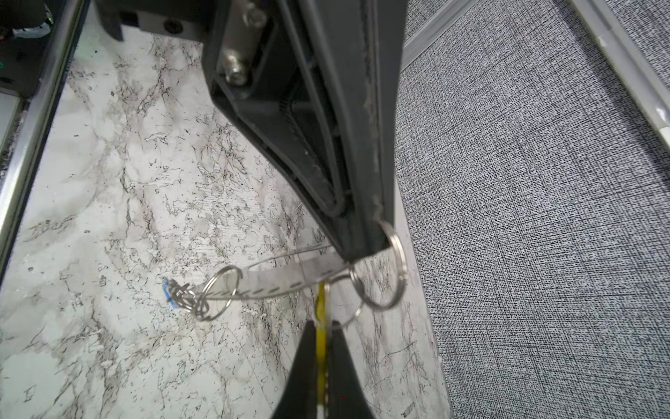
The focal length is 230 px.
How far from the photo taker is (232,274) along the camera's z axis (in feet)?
1.12

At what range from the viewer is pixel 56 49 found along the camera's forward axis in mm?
298

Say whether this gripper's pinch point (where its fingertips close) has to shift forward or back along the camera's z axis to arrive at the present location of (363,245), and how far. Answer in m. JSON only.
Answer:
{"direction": "back", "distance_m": 0.032}

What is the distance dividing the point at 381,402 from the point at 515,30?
81.1 cm

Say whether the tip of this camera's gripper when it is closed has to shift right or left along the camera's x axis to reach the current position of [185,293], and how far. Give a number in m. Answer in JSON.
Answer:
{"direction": "left", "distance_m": 0.174}

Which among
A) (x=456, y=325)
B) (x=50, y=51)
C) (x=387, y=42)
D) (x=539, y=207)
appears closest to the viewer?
(x=387, y=42)

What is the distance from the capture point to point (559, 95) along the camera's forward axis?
48.3cm

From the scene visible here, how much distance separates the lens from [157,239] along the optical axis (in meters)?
0.30

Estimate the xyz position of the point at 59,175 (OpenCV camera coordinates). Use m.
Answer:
(-0.303, -0.028, 0.267)

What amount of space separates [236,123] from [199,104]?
38.8 cm

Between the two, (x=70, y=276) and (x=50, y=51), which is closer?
(x=70, y=276)

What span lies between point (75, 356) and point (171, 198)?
7.10 inches

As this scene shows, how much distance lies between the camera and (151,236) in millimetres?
301

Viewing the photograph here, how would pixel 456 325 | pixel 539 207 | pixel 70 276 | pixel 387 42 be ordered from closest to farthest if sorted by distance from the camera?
pixel 387 42 < pixel 70 276 < pixel 539 207 < pixel 456 325

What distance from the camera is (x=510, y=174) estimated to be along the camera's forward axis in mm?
538

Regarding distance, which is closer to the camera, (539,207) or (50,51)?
(50,51)

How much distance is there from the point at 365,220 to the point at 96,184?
36.5 centimetres

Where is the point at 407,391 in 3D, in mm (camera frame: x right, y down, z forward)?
(168, 361, 475)

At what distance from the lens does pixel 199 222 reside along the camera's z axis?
0.34m

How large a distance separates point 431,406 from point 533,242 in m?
0.39

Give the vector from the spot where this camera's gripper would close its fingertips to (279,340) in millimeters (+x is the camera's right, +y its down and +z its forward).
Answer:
(-68, 147, 261)

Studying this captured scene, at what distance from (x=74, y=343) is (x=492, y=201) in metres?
0.74

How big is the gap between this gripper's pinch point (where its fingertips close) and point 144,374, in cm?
28.5

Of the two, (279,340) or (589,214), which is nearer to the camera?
(279,340)

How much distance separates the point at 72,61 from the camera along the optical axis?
31.0 cm

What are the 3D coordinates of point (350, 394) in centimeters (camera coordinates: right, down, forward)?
(0.7, 4.6, 6.0)

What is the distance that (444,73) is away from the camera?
0.68m
